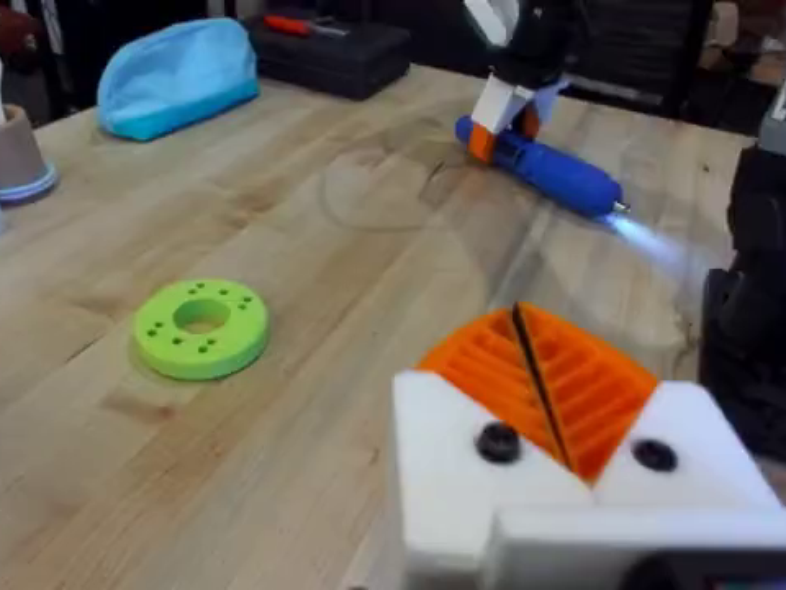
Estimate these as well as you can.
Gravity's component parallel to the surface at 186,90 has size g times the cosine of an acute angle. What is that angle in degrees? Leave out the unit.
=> 40
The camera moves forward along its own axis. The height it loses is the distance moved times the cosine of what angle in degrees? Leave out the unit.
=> 53
